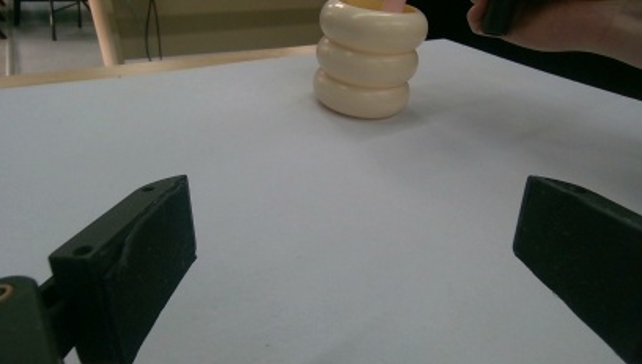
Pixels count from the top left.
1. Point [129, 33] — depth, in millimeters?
approx. 1342mm
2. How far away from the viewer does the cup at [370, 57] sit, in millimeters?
approx. 313mm
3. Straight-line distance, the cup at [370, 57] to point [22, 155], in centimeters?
approx. 28.6cm
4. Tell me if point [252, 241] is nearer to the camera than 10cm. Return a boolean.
false
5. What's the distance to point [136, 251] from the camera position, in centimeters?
approx. 6.7cm
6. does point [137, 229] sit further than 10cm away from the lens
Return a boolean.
false
